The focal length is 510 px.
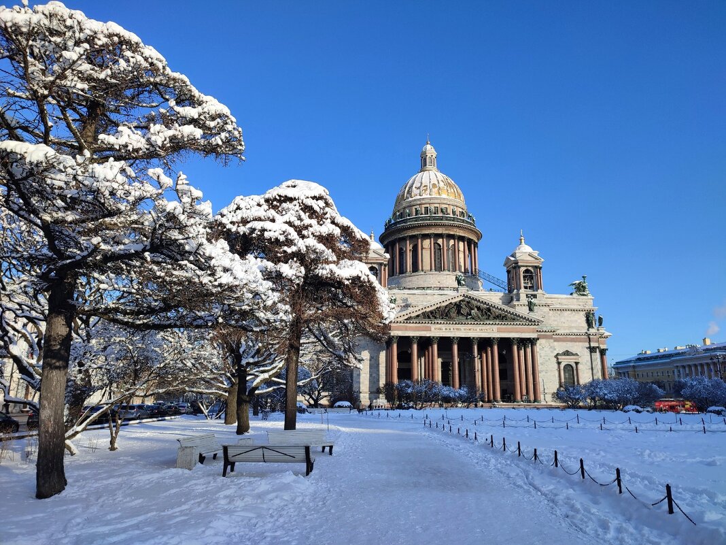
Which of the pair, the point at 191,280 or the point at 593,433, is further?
the point at 593,433

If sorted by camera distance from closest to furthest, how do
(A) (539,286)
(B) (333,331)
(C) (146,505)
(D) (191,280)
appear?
1. (C) (146,505)
2. (D) (191,280)
3. (B) (333,331)
4. (A) (539,286)

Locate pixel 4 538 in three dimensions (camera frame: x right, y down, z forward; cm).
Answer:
(-515, 382, 732)

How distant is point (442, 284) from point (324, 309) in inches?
2107

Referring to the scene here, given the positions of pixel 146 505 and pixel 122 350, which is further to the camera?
pixel 122 350

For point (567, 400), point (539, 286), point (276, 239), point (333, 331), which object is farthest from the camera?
point (539, 286)

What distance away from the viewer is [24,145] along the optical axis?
26.6ft

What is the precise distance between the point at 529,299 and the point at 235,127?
2328 inches

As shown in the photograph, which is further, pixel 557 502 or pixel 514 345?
pixel 514 345

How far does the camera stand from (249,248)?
65.7ft

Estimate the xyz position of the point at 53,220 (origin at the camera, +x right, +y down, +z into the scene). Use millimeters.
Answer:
(-5479, -926, 9016)

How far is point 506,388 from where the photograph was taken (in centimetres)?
6334

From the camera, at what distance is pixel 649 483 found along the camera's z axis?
1114 cm

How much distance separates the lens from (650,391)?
54344 mm

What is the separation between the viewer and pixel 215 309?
12.6 meters

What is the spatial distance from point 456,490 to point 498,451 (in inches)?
267

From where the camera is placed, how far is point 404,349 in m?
63.0

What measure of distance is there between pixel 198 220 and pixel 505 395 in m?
58.8

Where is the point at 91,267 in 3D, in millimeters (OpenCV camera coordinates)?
(-5613, -112, 10531)

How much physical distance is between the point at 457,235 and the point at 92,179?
2742 inches

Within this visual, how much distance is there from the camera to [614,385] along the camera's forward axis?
51.6 m

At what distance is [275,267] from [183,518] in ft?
34.2

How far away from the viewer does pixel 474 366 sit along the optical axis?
59.6 m
